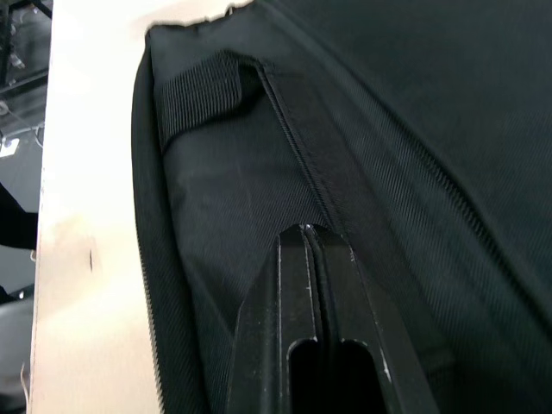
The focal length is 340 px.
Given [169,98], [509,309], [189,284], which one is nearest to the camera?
[509,309]

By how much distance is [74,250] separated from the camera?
0.551 ft

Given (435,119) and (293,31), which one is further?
(293,31)

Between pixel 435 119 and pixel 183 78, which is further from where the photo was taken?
pixel 183 78

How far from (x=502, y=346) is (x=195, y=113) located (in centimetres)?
12.9

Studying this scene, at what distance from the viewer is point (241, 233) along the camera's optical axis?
110mm

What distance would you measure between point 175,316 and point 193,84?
3.86 inches

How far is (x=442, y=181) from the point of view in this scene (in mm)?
99

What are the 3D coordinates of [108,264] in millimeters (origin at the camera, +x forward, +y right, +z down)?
(158, -79, 28)

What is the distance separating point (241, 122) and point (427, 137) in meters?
0.071

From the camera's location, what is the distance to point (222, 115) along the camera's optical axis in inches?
5.53

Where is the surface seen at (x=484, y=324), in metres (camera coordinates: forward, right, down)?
(0.081, 0.051, 0.029)

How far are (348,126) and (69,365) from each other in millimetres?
146

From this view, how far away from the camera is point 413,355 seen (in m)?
0.056

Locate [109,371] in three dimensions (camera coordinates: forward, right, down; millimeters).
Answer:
(132, -65, 66)

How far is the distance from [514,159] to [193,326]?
0.360 ft

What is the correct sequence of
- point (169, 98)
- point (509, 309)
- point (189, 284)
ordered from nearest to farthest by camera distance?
point (509, 309), point (189, 284), point (169, 98)

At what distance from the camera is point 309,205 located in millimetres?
108

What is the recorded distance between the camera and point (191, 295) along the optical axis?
10.8 cm

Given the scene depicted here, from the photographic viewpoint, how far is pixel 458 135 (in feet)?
0.355

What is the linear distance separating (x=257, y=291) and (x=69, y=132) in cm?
21.6

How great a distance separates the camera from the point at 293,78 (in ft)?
0.458
